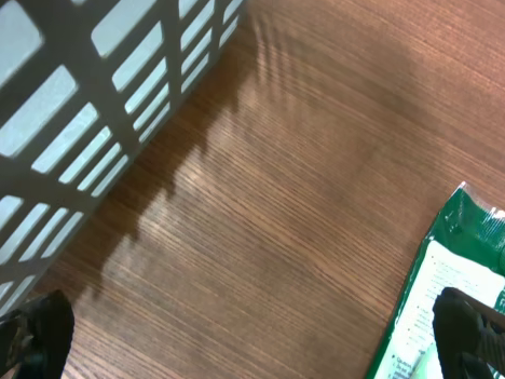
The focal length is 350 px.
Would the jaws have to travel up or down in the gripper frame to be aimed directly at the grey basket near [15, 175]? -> up
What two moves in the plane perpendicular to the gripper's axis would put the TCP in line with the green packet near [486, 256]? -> 15.3 cm to the right, 7.2 cm down
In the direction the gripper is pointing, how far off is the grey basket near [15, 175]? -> ~2.4 cm
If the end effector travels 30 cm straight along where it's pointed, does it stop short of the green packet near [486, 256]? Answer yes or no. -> no
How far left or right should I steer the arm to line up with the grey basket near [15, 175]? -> 7.1 cm to the left
